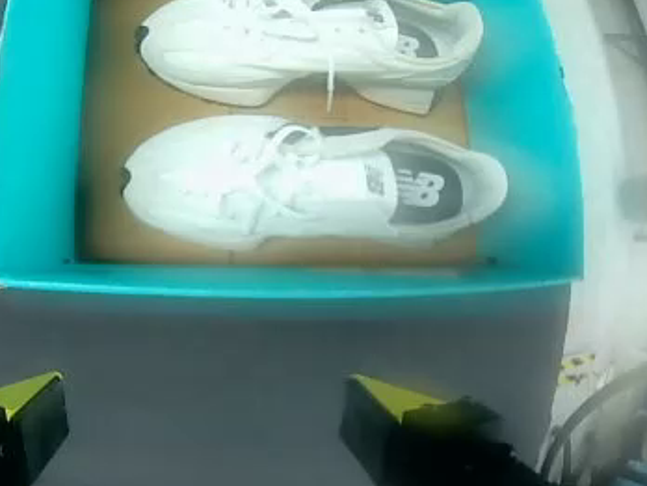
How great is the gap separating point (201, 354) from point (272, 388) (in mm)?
75

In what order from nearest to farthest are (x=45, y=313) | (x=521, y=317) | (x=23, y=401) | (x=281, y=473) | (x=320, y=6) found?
(x=23, y=401), (x=320, y=6), (x=45, y=313), (x=281, y=473), (x=521, y=317)

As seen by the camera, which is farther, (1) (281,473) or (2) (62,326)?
(1) (281,473)

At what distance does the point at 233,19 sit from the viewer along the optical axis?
0.828ft

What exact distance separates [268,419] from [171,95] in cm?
31.8

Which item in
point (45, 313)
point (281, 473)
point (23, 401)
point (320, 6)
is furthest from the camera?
point (281, 473)

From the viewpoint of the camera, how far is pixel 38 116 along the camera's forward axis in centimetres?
20.0

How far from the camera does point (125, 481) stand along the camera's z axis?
31.2 centimetres

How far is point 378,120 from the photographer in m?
0.37

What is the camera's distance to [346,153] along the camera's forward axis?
0.886ft

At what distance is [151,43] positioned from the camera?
26.1 cm

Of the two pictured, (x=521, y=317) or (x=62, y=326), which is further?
(x=521, y=317)

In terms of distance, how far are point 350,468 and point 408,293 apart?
0.27 m

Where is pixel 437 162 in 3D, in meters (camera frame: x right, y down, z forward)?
(0.100, -0.066, 0.322)

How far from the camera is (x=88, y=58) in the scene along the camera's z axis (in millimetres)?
287

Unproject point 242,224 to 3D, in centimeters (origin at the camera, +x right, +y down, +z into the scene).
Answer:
(-5.5, -1.3, 26.5)

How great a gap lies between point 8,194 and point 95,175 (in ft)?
0.43

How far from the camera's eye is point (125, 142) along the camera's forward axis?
302 mm

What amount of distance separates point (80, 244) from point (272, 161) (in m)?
0.19

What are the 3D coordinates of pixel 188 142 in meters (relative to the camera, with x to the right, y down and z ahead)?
(-0.093, -0.071, 0.258)

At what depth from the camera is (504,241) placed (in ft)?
1.16

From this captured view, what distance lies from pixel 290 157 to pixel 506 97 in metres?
0.23
